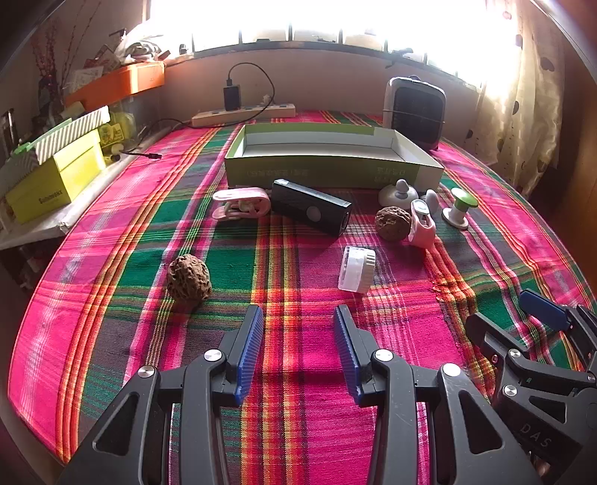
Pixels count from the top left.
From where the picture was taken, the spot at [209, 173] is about 26.3 centimetres away.
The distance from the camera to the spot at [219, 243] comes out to 17.3 centimetres.
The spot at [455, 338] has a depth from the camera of 11.4 centimetres.
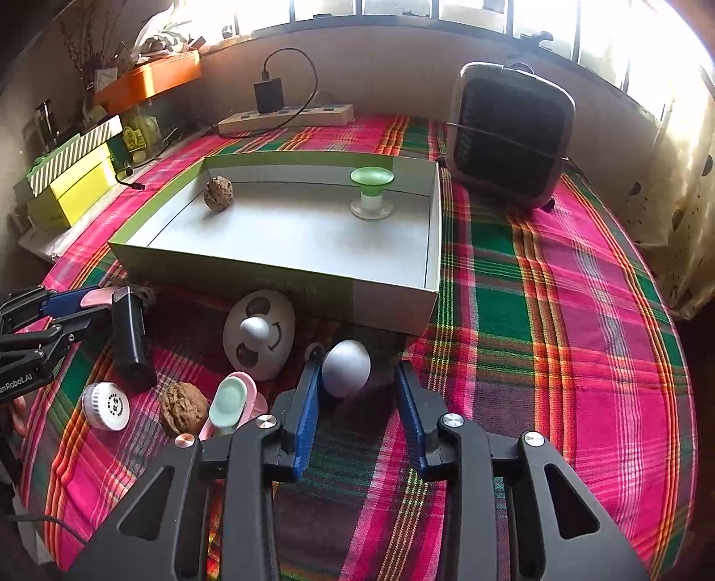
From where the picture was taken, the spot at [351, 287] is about 12.3 centimetres away.
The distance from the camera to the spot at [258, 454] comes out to 6.2 centimetres.
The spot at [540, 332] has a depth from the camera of 14.1 centimetres.
